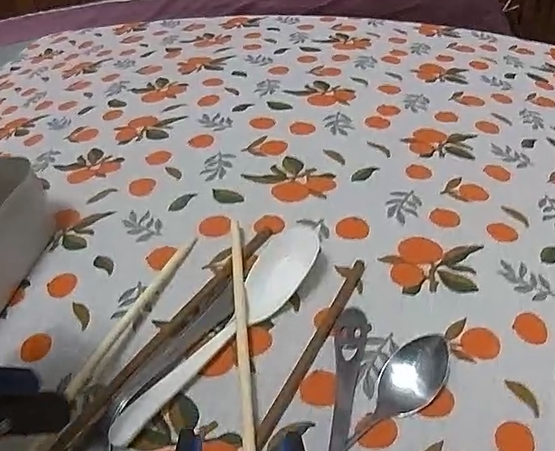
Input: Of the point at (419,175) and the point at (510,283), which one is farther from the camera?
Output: point at (419,175)
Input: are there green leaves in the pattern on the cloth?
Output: yes, there are
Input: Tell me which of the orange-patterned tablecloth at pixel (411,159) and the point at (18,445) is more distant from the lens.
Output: orange-patterned tablecloth at pixel (411,159)
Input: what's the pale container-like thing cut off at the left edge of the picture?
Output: part of a white box or tray
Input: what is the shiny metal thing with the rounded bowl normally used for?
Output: scooping or stirring food
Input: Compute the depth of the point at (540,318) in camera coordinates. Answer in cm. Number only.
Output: 26.0
